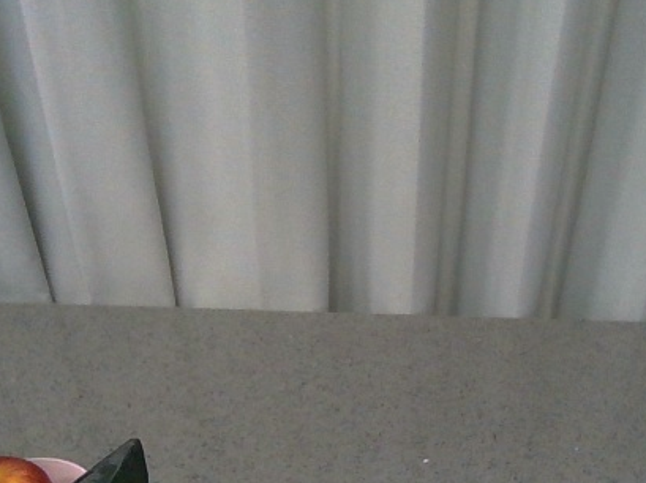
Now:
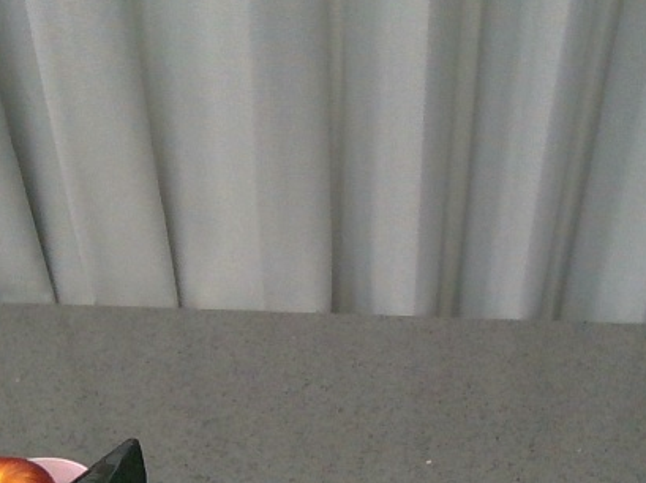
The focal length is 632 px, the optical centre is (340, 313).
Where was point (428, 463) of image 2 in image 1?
[425, 462]
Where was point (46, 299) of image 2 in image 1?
[43, 298]
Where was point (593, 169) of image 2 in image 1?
[590, 167]
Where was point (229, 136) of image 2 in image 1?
[226, 135]
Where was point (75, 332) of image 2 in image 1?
[71, 332]
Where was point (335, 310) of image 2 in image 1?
[333, 308]
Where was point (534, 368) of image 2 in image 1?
[532, 367]
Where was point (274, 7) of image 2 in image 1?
[269, 5]
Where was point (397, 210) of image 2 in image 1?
[394, 209]
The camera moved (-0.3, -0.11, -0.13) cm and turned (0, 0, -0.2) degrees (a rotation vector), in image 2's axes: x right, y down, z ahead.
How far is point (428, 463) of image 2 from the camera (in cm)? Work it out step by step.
Same point in image 1: (425, 462)
Lens distortion: small
With the camera's turn undone = (425, 462) rotated by (0, 0, 0.2) degrees = (424, 462)
Shift in x = 424 - 428 = -4 px, too small to triangulate
Depth by eye ≈ 50.6 cm
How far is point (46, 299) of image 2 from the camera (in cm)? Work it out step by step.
Same point in image 1: (43, 298)
Lens distortion: small
With the camera's turn undone = (43, 298) rotated by (0, 0, 0.2) degrees = (43, 297)
Shift in x = 43 - 46 = -3 px, too small to triangulate
Depth by eye ≈ 73.5 cm
